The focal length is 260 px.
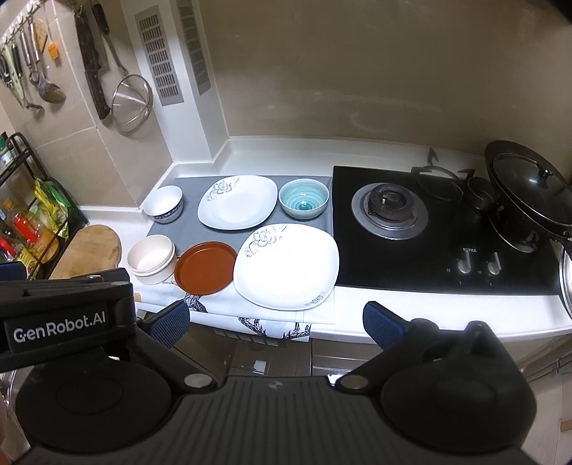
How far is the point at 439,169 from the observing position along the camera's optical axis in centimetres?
71.5

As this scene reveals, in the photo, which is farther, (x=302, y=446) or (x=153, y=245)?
(x=153, y=245)

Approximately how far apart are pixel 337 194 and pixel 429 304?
376 millimetres

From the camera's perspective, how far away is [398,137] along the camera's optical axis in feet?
2.471

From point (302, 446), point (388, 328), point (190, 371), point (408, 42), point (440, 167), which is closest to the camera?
point (302, 446)

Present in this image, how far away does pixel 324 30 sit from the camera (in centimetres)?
54.9

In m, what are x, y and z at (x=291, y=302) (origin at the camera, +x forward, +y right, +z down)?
(0.512, 0.028, 0.126)

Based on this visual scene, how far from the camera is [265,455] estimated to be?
0.035 meters

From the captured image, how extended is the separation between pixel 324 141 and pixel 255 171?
0.800ft

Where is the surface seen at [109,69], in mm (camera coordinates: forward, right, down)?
(455, -406, -408)

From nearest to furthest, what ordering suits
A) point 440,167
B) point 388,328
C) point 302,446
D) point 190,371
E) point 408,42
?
point 302,446 < point 190,371 < point 388,328 < point 408,42 < point 440,167

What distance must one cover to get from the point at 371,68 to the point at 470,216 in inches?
19.60

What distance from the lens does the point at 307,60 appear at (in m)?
0.630

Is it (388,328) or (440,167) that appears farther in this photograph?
(440,167)

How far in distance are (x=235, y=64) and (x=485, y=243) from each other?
0.871 meters

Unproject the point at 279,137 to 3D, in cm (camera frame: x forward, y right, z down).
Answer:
(85.2, 0.7, -33.5)

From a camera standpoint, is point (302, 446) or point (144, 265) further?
point (144, 265)

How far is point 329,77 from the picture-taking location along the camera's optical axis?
660 millimetres

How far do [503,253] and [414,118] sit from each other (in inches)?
18.70

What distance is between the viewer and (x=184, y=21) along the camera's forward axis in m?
0.505

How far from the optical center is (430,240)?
0.577 metres

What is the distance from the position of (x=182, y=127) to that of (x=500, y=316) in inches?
38.76

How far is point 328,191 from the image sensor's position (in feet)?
2.353
